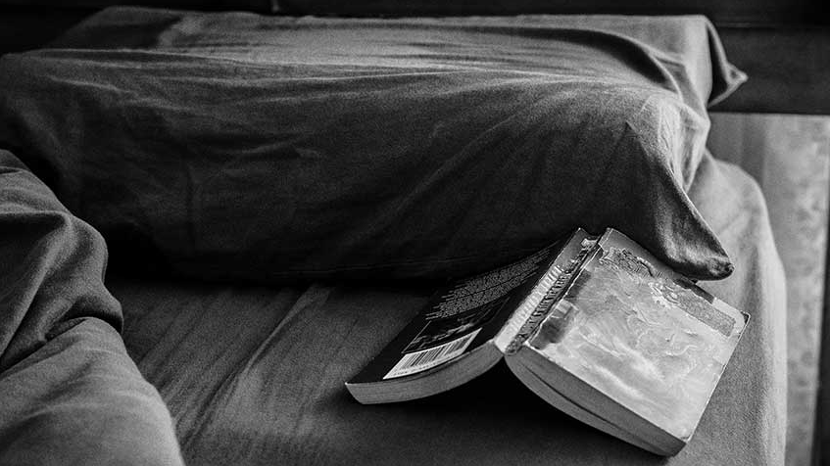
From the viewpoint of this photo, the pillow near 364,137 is 122 cm away.
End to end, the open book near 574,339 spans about 23 cm.
